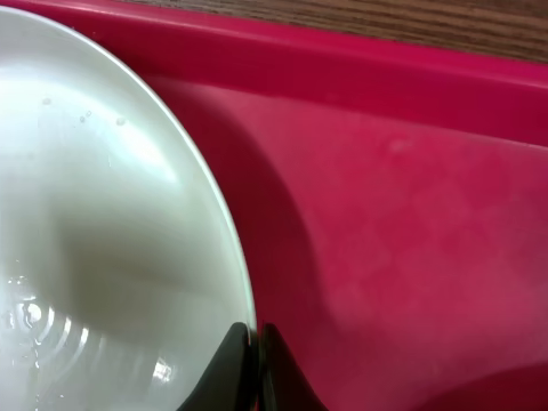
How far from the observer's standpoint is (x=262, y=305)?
0.116 m

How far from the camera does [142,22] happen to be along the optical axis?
98 millimetres

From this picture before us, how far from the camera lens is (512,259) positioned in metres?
0.104

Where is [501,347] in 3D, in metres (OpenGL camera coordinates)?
(0.063, -0.040, -0.106)

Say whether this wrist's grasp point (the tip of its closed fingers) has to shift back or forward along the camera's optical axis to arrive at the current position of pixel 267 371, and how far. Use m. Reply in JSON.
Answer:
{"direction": "back", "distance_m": 0.027}

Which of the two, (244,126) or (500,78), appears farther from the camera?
(244,126)

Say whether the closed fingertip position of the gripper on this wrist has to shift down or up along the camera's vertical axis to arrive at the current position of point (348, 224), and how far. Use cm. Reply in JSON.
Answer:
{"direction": "up", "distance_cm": 2.9}

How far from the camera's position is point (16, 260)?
0.120 m

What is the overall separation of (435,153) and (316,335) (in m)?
0.063

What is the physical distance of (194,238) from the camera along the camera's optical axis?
0.358ft

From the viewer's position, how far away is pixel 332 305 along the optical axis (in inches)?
4.43

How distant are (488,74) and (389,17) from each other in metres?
0.034

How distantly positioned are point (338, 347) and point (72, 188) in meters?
0.097

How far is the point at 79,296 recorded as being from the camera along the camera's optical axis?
0.384ft

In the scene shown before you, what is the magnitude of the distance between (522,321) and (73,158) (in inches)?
5.54

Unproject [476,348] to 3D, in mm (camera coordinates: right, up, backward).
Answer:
(57, -41, -107)

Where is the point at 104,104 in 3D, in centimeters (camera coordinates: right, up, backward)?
(-5.2, 3.1, -11.1)

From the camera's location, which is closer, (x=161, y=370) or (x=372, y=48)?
(x=372, y=48)

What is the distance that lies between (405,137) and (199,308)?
0.078 meters

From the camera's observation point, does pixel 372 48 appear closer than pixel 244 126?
Yes

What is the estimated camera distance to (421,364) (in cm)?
11.0

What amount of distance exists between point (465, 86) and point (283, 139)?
0.048m

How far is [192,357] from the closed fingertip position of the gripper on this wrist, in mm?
28

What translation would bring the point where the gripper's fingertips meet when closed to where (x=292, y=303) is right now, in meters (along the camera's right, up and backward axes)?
(0.011, 0.005, -0.020)

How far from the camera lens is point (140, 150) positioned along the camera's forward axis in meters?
0.110
